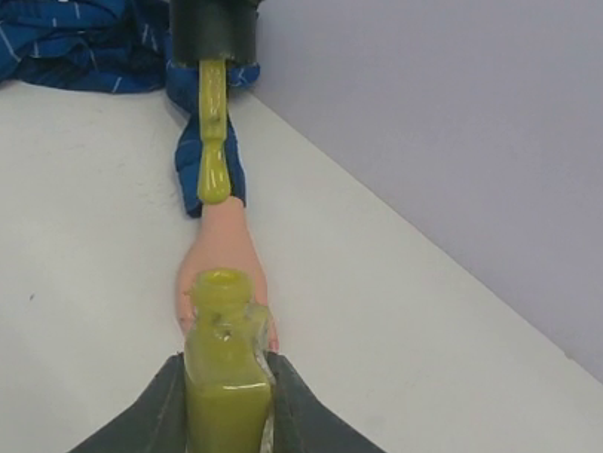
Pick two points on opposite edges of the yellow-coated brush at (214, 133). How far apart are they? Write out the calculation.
Real size ≈ 2.7 cm
Opposite edges: (214, 60), (214, 204)
Apparent size = 204 - 60 = 144 px
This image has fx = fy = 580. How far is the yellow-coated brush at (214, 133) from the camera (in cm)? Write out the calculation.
Distance = focal length · real size / apparent size = 580 · 2.7 / 144 = 10.9 cm
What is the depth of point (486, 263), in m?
0.68
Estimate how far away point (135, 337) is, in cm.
54.1
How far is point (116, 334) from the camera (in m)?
0.54
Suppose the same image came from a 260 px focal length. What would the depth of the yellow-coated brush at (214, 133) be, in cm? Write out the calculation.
Distance = focal length · real size / apparent size = 260 · 2.7 / 144 = 4.9 cm
